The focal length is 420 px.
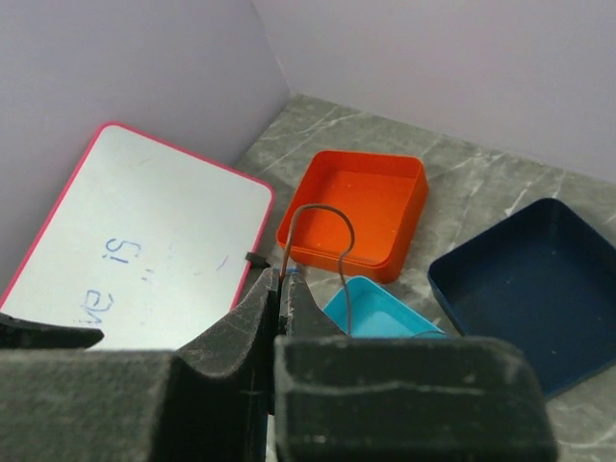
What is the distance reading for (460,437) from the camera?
0.030 meters

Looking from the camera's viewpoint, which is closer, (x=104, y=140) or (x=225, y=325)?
(x=225, y=325)

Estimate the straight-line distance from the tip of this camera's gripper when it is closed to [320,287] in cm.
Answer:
48.4

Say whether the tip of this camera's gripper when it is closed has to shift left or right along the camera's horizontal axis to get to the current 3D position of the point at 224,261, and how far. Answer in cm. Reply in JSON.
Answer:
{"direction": "left", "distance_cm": 12.1}

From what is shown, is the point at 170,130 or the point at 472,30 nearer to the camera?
the point at 472,30

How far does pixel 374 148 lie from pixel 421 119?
0.293 ft

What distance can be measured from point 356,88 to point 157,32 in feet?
1.134

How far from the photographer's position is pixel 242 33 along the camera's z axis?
772mm

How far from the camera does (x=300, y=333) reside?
8.8 cm

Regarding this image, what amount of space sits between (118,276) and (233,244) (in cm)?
17.3

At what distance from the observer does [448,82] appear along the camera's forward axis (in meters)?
0.599

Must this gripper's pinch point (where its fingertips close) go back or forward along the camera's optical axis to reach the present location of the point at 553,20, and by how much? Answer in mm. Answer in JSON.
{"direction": "forward", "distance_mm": 287}

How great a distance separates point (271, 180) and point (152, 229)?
247 mm

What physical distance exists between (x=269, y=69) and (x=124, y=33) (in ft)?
0.999

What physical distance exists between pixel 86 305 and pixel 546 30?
66.3 cm

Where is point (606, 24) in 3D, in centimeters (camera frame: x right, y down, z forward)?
(29.1, -20.1, 40.6)

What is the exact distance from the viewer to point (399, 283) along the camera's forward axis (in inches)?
23.00

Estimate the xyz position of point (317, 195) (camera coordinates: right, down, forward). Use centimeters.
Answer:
(1.5, -6.0, 71.1)

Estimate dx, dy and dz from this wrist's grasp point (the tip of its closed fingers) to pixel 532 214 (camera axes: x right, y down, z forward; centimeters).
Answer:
(28.8, -3.9, 37.2)

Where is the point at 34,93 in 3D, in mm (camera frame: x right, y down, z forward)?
(-382, -191, 569)

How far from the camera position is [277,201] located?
2.463 ft

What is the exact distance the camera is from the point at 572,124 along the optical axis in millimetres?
519

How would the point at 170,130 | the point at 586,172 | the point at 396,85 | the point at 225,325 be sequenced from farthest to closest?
the point at 170,130 > the point at 396,85 > the point at 586,172 > the point at 225,325

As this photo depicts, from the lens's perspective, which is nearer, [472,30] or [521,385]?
[521,385]

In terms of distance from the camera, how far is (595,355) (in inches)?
17.92

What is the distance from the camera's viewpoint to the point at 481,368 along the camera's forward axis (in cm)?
3.3

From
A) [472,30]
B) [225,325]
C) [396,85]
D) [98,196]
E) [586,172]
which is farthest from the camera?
[396,85]
